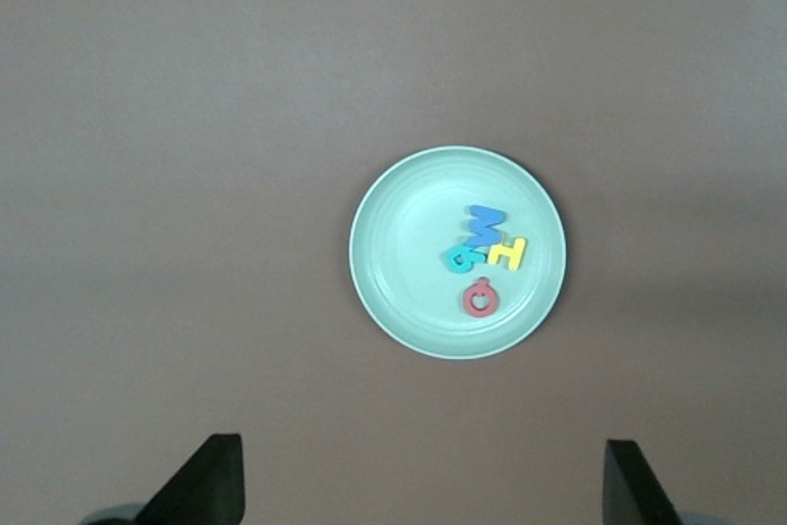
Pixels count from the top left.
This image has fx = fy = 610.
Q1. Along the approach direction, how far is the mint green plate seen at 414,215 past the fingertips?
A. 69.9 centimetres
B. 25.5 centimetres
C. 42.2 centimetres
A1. C.

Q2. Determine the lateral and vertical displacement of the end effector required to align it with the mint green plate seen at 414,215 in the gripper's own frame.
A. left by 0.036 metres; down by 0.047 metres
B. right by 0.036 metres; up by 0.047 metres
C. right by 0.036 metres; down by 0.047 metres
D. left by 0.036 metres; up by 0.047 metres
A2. D.

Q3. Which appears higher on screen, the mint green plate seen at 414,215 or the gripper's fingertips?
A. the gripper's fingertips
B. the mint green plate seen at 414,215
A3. B.

